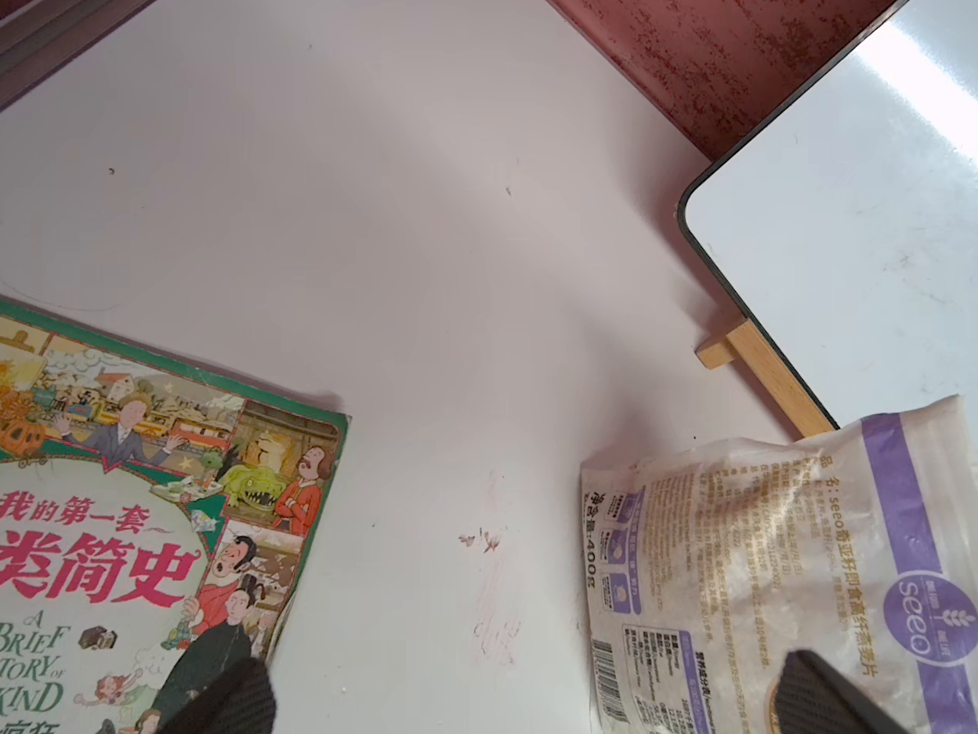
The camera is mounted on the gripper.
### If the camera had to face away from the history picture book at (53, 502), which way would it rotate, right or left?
right

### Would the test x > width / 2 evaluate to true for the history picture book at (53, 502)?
no

